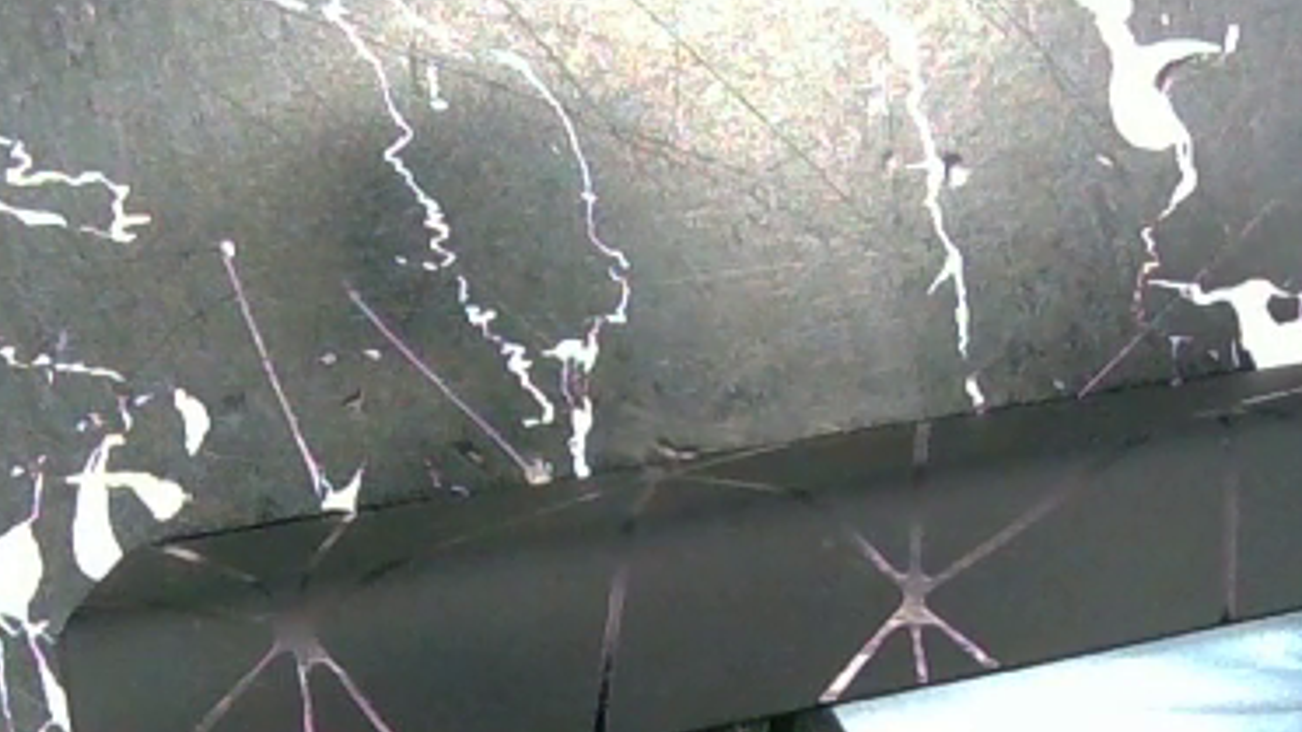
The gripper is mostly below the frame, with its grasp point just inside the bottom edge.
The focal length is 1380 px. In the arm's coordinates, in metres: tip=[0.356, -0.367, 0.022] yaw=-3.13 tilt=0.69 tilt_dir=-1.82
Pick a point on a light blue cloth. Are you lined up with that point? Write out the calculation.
Light blue cloth: at (1247, 719)
Where the gripper would land if lowered straight down: (760, 691)
Error right in the picture: about 0.054 m
Error up in the picture: about -0.004 m
Picture right, in the arm's axes = (cos(yaw), sin(yaw)) = (cos(-3.13), sin(-3.13)) = (-1.000, -0.012)
Picture up, in the arm's axes = (-sin(yaw), cos(yaw)) = (0.012, -1.000)
Move = error right * picture right + error up * picture up = 0.054 * (-1.000, -0.012) + (-0.004) * (0.012, -1.000) = (-0.054, 0.003) m
New position = tip + move = (0.356, -0.367) + (-0.054, 0.003) = (0.302, -0.364) m
Distance to move = sqrt((-0.054)^2 + 0.003^2) = 0.054 m
Lined up (within 0.02 m)? 0.054 >= 0.02, so no
